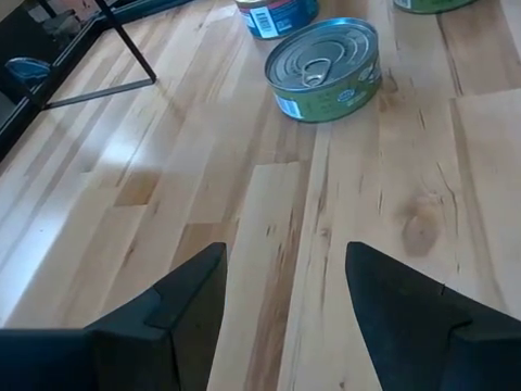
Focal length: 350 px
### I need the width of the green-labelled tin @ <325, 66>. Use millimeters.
Approximately 77 mm.

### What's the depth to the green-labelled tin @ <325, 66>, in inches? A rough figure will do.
Approximately 10 in.

